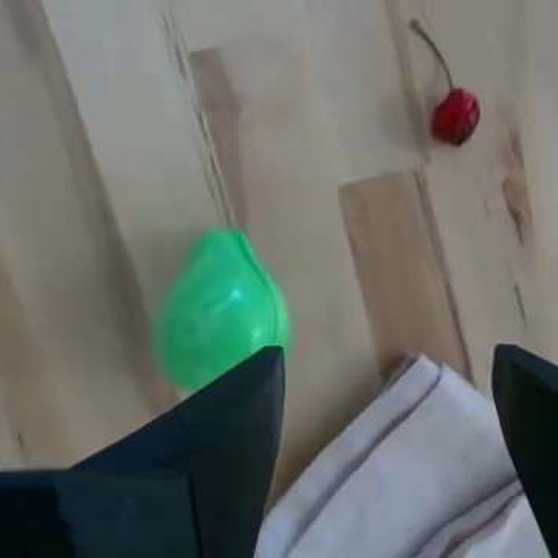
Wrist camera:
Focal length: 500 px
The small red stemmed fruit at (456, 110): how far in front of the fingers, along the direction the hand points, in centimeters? approximately 12.6 cm
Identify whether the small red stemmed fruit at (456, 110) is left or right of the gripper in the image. right
